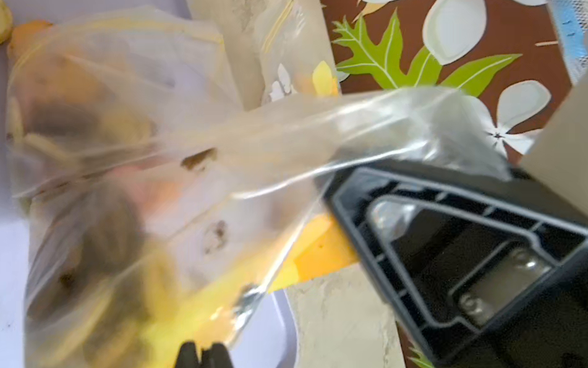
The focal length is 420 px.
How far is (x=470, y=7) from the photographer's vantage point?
0.61 metres

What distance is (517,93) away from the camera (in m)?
0.62

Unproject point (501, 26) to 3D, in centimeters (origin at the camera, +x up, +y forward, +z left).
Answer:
(19.8, 60.7, -26.4)

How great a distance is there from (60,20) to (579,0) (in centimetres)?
48.5

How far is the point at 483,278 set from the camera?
16.0 centimetres

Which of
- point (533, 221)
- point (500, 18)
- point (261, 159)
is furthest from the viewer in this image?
point (500, 18)

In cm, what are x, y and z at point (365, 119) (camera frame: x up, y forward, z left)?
(1.8, 12.9, -1.9)

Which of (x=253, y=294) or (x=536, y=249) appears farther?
(x=536, y=249)

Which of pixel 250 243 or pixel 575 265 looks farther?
pixel 575 265

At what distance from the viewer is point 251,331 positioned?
38.1 cm

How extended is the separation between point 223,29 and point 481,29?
386mm

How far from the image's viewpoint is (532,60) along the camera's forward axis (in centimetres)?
60.2

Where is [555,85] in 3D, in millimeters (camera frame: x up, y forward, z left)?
(120, 599, -317)

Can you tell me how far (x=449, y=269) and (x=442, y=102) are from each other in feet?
0.19

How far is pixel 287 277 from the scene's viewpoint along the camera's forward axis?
15.2 centimetres

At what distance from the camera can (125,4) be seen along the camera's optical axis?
0.29m

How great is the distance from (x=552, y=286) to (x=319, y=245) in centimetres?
7.4

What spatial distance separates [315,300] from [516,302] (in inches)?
13.91

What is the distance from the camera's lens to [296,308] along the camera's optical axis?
45.8cm

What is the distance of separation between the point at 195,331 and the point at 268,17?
1.407 ft

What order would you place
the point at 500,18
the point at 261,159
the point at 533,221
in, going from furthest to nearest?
the point at 500,18, the point at 533,221, the point at 261,159

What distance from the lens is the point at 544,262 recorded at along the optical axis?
0.15 metres

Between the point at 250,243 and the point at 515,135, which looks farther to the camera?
the point at 515,135
